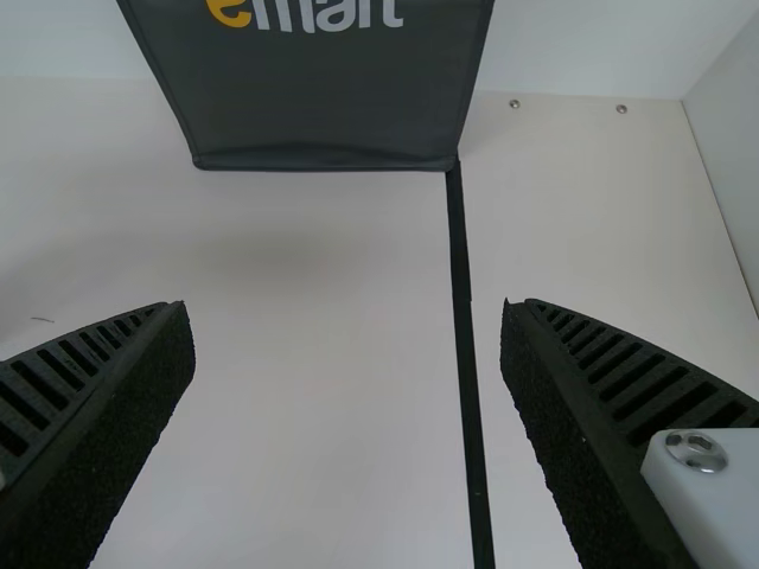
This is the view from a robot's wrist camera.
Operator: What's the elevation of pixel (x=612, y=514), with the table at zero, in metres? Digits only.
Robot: 0.359
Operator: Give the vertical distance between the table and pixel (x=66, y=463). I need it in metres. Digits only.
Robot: 0.356
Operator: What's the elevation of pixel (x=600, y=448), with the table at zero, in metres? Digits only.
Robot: 0.358
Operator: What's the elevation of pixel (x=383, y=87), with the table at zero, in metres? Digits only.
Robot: 0.123
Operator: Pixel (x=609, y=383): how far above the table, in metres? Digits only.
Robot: 0.351
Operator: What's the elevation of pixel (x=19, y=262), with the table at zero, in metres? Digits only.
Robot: 0.000
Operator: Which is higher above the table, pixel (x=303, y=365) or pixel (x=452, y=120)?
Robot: pixel (x=452, y=120)
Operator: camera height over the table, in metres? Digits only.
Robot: 0.430
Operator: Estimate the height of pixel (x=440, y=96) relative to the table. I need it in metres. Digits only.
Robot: 0.110
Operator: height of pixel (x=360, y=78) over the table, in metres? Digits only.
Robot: 0.134
